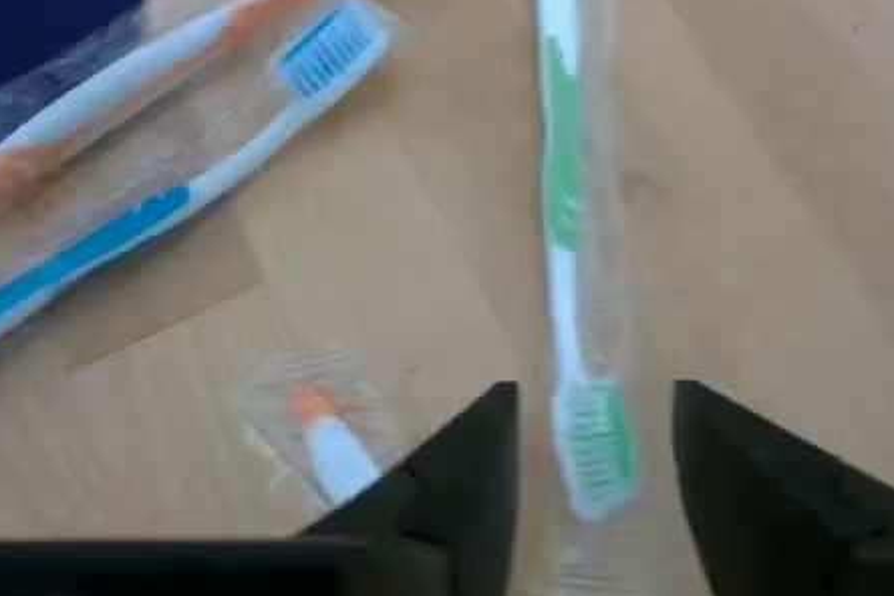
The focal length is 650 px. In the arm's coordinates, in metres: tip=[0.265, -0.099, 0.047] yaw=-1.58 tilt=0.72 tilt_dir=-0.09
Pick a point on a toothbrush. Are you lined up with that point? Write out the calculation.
Toothbrush: at (337, 51)
Where the gripper would land if lowered straight down: (559, 445)
Offset right in the image ≈ -0.059 m
Offset up in the image ≈ 0.096 m
Image right, in the arm's axes = (cos(yaw), sin(yaw)) = (cos(-1.58), sin(-1.58)) = (-0.009, -1.000)
Image up, in the arm's axes = (-sin(yaw), cos(yaw)) = (1.000, -0.009)
Move = offset right * image right + offset up * image up = -0.059 * (-0.009, -1.000) + 0.096 * (1.000, -0.009) = (0.097, 0.058) m
Goal = tip + move = (0.265, -0.099) + (0.097, 0.058) = (0.362, -0.041) m
Length of the move = sqrt(0.097^2 + 0.058^2) = 0.113 m
Lined up (within 0.02 m)? 0.113 >= 0.02, so no
